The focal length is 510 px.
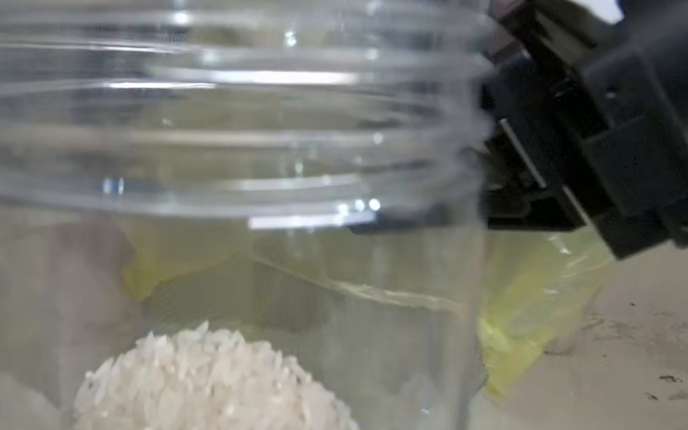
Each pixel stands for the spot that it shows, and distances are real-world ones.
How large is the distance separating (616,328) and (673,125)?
18.79 inches

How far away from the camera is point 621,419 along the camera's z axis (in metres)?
0.515

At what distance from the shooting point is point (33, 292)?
0.226 ft

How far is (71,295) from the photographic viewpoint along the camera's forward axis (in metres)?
0.065

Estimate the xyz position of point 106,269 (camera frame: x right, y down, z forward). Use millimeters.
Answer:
(-30, 7, 61)

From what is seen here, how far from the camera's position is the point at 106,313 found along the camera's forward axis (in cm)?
6.3

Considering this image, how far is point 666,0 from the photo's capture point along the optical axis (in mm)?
152

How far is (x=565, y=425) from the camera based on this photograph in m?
0.496

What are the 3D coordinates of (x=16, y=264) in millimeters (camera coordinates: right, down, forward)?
(-48, 7, 68)

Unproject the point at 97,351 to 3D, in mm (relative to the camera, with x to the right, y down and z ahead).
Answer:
(-32, 17, 64)

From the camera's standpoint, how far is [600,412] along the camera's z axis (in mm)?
515

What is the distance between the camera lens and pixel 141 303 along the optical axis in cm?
6.2

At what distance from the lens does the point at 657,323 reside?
61.0cm
